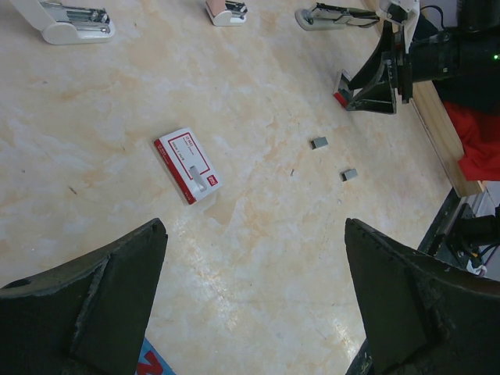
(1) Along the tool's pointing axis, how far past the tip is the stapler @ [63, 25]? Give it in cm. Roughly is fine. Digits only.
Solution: 18
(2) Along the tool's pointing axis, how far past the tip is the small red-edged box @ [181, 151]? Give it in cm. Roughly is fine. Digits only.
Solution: 13
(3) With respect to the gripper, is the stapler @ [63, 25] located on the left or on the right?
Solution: left
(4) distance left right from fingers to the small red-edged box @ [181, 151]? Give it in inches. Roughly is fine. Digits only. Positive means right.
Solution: -3
